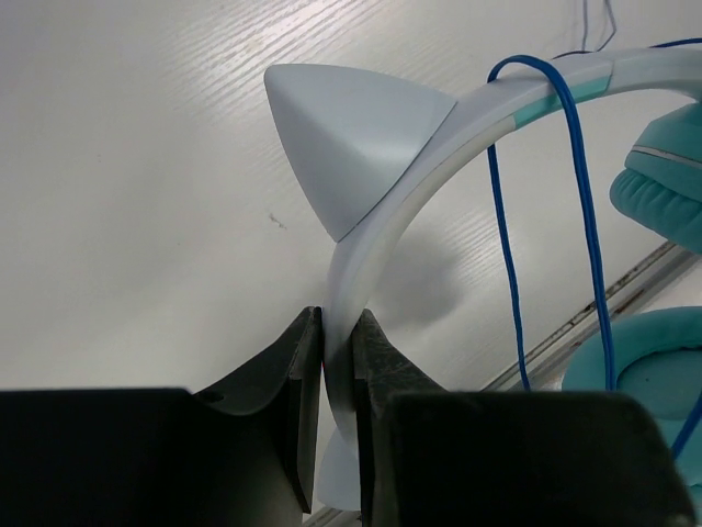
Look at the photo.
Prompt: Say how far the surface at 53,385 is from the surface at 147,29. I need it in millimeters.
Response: 216 millimeters

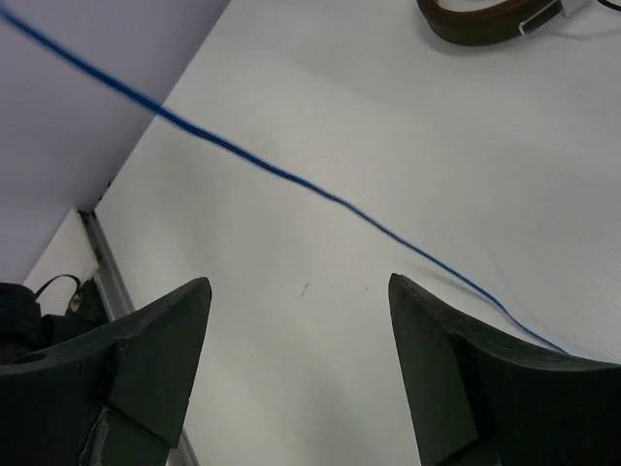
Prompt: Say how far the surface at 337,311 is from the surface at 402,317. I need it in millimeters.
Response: 180 millimeters

